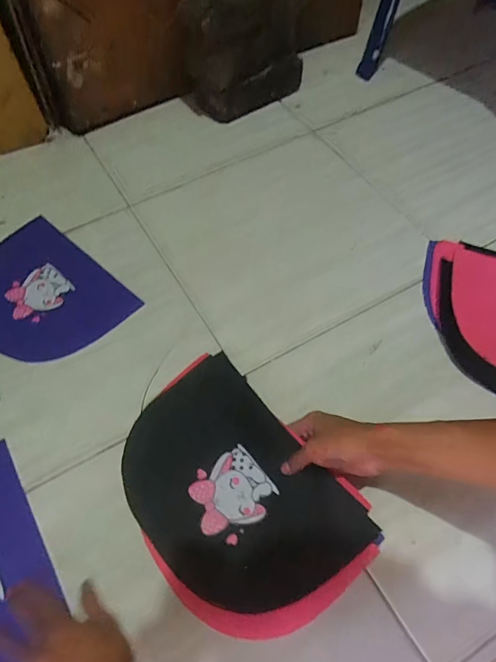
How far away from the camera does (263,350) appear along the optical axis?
61.1 cm

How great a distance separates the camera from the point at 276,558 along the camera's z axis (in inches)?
17.91

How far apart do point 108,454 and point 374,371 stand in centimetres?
37.6

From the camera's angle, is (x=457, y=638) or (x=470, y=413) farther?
(x=470, y=413)

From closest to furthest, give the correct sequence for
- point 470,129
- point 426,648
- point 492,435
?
1. point 492,435
2. point 426,648
3. point 470,129

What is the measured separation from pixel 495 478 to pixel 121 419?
0.432m

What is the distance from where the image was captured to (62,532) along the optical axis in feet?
1.587

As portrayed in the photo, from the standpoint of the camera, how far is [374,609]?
439mm

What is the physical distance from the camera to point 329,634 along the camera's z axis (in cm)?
43.2

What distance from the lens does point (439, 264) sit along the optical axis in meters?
0.680

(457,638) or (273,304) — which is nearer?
(457,638)

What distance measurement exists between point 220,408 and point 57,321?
0.981 feet

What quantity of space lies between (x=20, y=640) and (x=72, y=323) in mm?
416

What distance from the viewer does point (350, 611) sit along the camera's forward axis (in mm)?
441

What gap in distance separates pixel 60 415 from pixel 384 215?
59.6 centimetres

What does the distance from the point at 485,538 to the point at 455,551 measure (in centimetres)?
3.8

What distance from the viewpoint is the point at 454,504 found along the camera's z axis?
0.485 m

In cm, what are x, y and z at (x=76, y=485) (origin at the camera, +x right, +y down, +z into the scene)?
(-21.7, 19.7, 51.6)

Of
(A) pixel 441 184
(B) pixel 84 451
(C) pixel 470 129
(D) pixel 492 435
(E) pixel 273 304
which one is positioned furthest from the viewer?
(C) pixel 470 129

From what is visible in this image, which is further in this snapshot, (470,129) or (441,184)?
(470,129)

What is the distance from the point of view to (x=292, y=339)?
0.614m

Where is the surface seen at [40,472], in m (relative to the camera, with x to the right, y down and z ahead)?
(-0.266, 0.182, 0.524)

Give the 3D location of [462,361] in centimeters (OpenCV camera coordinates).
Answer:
(29.6, 4.4, 58.2)
